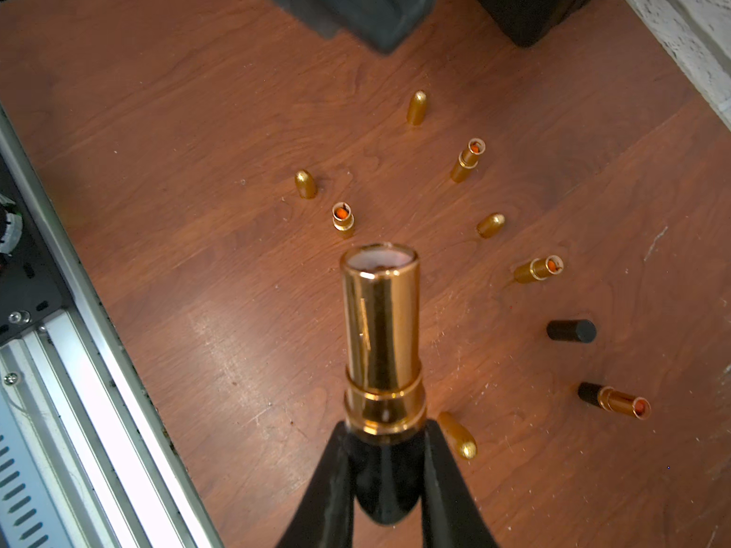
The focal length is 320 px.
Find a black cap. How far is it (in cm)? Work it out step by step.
Location: (577, 329)
Edges: (546, 331), (596, 331)
Size in the image = 596 - 546 = 50 px
Real size ≈ 4.6 cm
Distance = focal length × real size / size in the image = 320 × 4.6 / 50 = 29.4 cm
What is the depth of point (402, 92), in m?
0.366
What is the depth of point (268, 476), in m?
0.287
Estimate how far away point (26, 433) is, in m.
0.273
